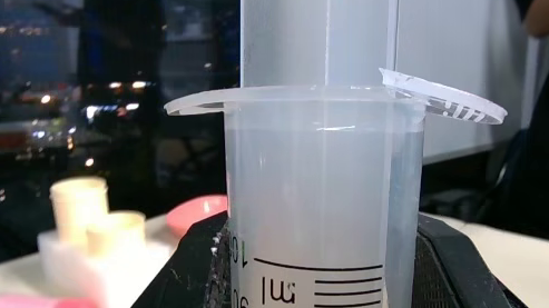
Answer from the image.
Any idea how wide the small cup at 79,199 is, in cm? 5.5 cm.
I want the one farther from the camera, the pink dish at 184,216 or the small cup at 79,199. The pink dish.
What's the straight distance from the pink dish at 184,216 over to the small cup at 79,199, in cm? 18.9 cm.
